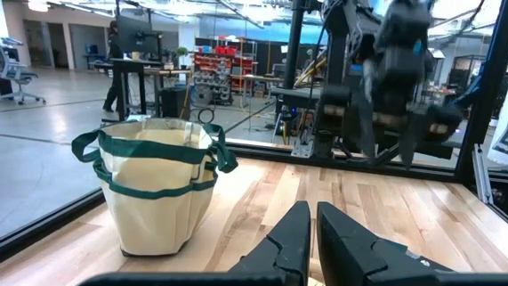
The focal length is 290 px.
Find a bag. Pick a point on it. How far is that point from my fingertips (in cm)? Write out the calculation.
Where the fingertips would meet: pixel (313, 213), depth ≈ 11.0 cm
Bag: pixel (157, 161), depth ≈ 32.2 cm
Ahead = object depth - fingertip depth = 32.2 - 11.0 = 21.2 cm
Right of the fingertips ≈ -15.6 cm
Down from the fingertips ≈ -2.1 cm
Total distance = √(ahead² + right² + down²) = √(21.2² + (-15.6)² + (-2.1)²) = 26.4 cm
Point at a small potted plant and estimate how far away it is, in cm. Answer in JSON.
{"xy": [182, 54], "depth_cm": 420.4}
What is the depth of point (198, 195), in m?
0.366
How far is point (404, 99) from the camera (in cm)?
38.4
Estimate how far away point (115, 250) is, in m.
0.379
